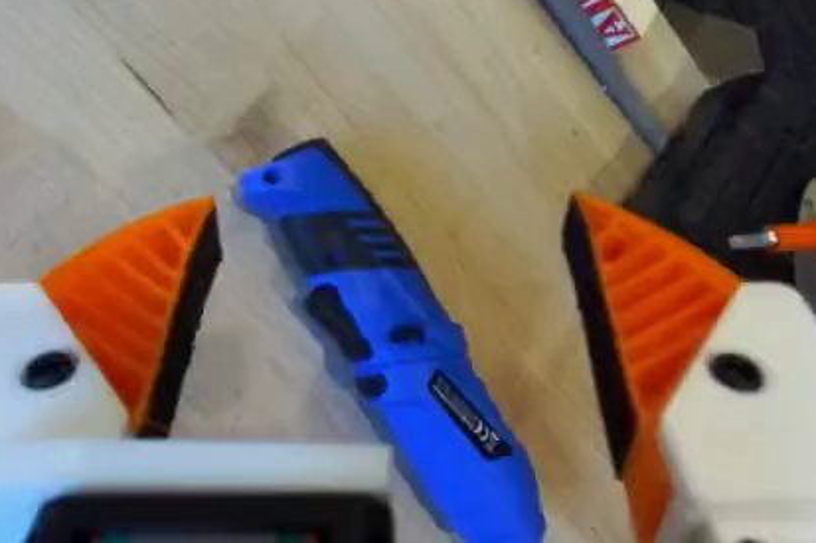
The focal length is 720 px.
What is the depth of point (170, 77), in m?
0.297
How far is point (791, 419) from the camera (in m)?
0.107
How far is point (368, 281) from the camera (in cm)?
28.6
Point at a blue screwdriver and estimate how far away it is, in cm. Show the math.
Pixel: (374, 334)
Edge pixels: (351, 384), (449, 320)
Size in the image = √((449 - 351)² + (384 - 320)²) = 117 px
True size ≈ 4.8 cm
Depth = focal length × true size / size in the image = 720 × 4.8 / 117 = 29.5 cm
